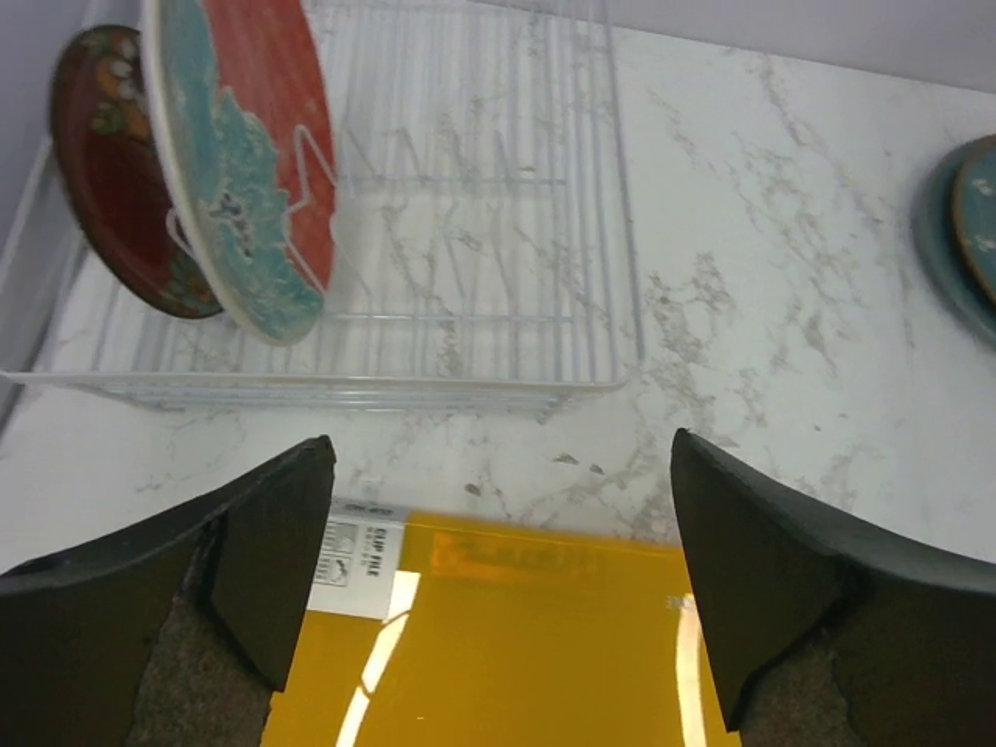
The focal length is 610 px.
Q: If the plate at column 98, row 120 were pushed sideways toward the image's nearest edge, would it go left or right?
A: left
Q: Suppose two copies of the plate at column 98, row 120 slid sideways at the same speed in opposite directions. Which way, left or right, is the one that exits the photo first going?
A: left
